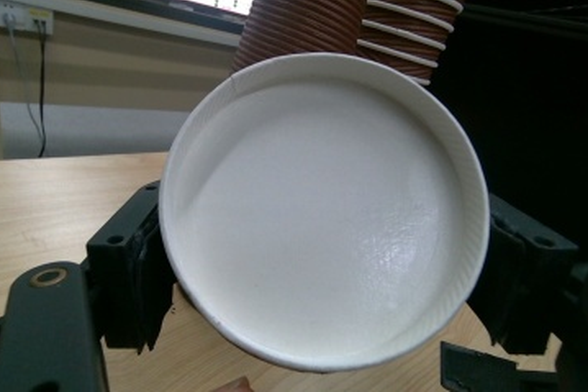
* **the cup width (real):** 7 cm
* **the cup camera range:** 9 cm
